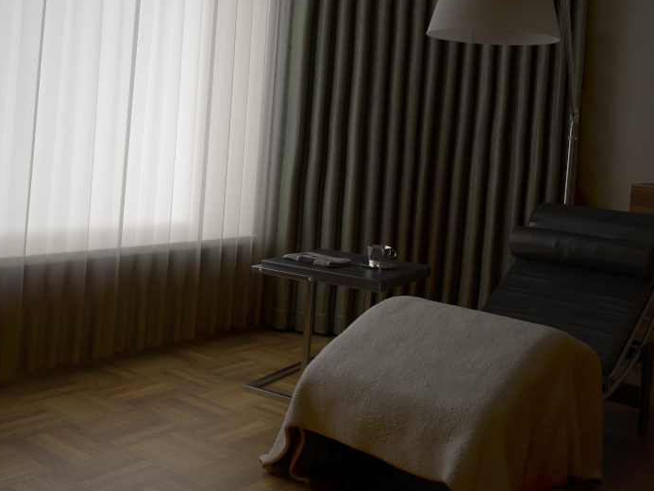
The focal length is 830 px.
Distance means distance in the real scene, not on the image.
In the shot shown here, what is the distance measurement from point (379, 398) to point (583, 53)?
2.66m

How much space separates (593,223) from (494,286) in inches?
40.9

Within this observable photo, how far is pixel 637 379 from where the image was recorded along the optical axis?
4025 mm

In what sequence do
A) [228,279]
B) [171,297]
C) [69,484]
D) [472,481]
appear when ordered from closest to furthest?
[472,481] → [69,484] → [171,297] → [228,279]

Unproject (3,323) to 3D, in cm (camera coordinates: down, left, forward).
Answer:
(29, 119, 309)

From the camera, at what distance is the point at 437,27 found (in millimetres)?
2728

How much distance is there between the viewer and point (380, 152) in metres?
4.20

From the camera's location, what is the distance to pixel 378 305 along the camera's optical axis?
278cm

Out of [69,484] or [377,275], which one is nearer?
[69,484]

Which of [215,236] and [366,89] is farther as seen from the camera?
[366,89]

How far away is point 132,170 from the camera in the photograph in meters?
3.49

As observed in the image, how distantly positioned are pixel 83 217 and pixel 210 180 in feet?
2.47

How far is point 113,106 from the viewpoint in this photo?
3.31 metres

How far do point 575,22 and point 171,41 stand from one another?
6.95ft

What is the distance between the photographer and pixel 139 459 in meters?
2.65

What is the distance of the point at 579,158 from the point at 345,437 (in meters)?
2.71

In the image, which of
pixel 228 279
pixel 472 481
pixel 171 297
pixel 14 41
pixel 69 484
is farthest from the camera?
pixel 228 279

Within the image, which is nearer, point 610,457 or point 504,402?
point 504,402

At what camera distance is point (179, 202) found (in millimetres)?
3738

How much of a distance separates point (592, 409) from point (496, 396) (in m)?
0.62

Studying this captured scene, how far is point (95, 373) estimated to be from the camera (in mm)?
3414

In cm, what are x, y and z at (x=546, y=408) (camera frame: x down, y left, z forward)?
(46, -62, 247)

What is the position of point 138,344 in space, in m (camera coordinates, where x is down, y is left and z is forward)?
(0.42, 0.82, 3.65)
